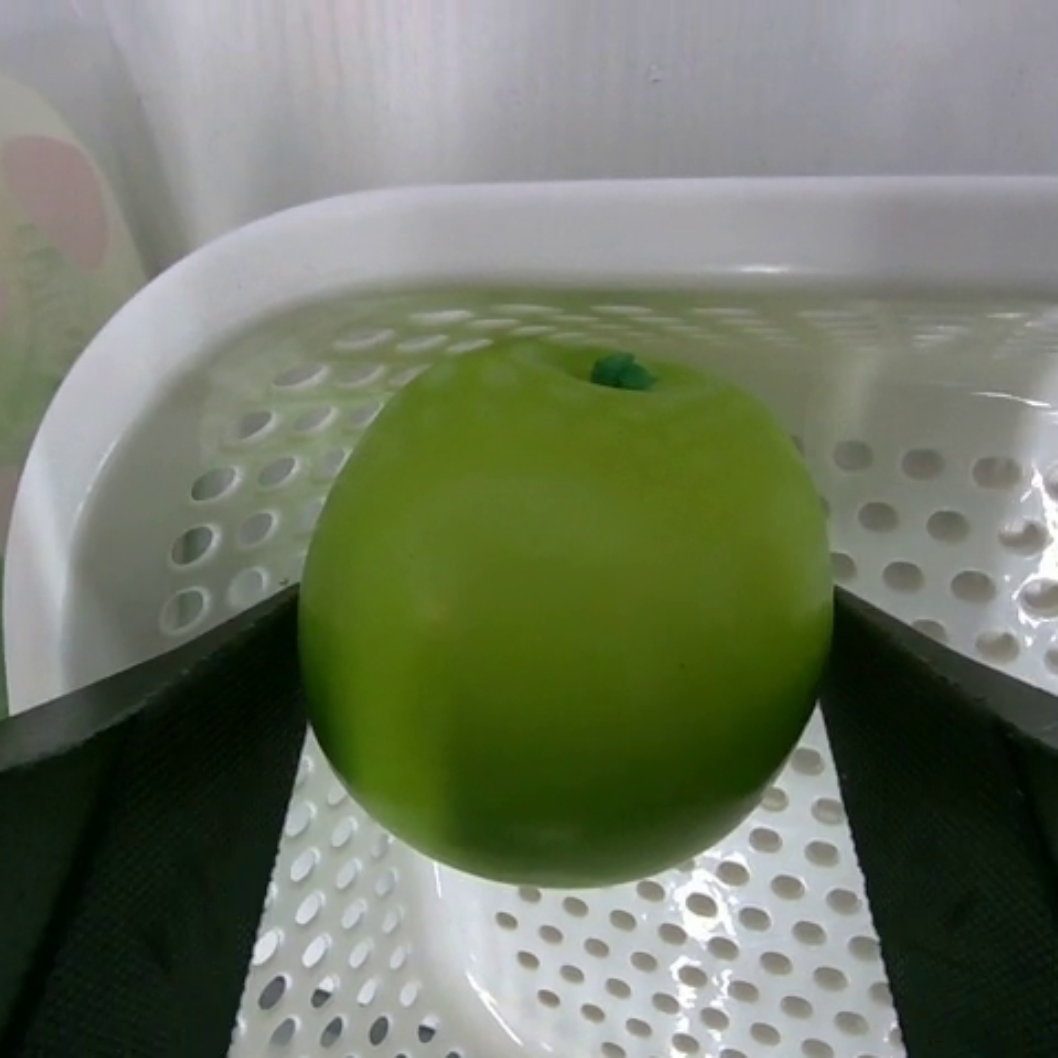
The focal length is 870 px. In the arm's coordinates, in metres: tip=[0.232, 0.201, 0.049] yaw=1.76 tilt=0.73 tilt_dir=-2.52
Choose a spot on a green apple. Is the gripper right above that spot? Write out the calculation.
Green apple: pixel (567, 618)
Where the gripper would land: (558, 632)
Offset right in the image: about 0.018 m
Offset up in the image: about 0.018 m
Image right, in the arm's axes = (cos(yaw), sin(yaw)) = (cos(1.76), sin(1.76)) = (-0.188, 0.982)
Image up, in the arm's axes = (-sin(yaw), cos(yaw)) = (-0.982, -0.188)
Move = offset right * image right + offset up * image up = 0.018 * (-0.188, 0.982) + 0.018 * (-0.982, -0.188) = (-0.021, 0.014) m
Target = tip + move = (0.232, 0.201) + (-0.021, 0.014) = (0.211, 0.215) m
Distance to move = sqrt((-0.021)^2 + 0.014^2) = 0.025 m
Lined up (within 0.02 m)? 0.025 >= 0.02, so no
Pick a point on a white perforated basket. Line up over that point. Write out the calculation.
White perforated basket: pixel (512, 221)
Where the gripper would land: (558, 632)
Offset right in the image: about 0.016 m (as if seen from straight overhead; perspective puts the point's pixel left of the landing spot)
Offset up in the image: about 0.061 m
Image right, in the arm's axes = (cos(yaw), sin(yaw)) = (cos(1.76), sin(1.76)) = (-0.188, 0.982)
Image up, in the arm's axes = (-sin(yaw), cos(yaw)) = (-0.982, -0.188)
Move = offset right * image right + offset up * image up = 0.016 * (-0.188, 0.982) + 0.061 * (-0.982, -0.188) = (-0.063, 0.004) m
Target = tip + move = (0.232, 0.201) + (-0.063, 0.004) = (0.169, 0.205) m
Distance to move = sqrt((-0.063)^2 + 0.004^2) = 0.063 m
Lined up before moving (within 0.02 m)? 0.063 >= 0.02, so no
